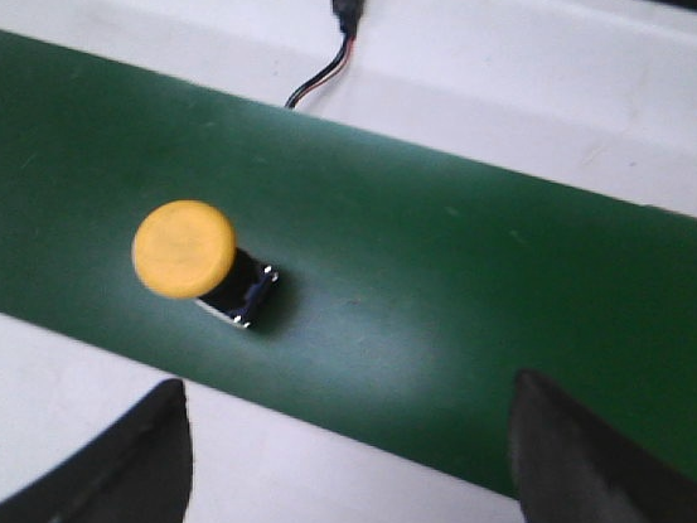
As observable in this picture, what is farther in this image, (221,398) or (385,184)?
(221,398)

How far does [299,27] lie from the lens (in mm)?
410

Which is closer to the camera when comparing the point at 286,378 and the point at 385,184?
the point at 286,378

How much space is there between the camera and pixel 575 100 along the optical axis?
0.383 meters

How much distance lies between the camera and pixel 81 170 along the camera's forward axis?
0.318m

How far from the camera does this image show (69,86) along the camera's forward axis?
330 mm

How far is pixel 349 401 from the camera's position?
28.1 cm

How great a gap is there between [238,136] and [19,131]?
0.116m

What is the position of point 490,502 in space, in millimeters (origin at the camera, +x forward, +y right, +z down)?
(331, 75, 127)

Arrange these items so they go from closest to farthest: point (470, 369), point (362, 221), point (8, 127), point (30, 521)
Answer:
point (30, 521)
point (470, 369)
point (362, 221)
point (8, 127)

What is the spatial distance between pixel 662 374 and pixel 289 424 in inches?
7.49

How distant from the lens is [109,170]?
1.039 feet

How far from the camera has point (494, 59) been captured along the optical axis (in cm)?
39.4

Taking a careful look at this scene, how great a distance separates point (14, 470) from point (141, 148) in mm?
195

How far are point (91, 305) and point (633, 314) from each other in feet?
0.828

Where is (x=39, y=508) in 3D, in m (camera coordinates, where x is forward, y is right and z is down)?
(0.073, -0.036, 0.029)

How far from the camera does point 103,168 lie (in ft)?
1.041

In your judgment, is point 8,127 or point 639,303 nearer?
point 639,303

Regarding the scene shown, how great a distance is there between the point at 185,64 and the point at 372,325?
230mm

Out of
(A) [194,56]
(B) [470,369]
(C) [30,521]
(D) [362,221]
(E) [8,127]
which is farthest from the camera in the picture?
(A) [194,56]

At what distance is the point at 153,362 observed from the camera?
292mm

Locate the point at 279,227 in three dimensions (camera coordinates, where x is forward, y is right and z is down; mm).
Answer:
(304, -34, -17)
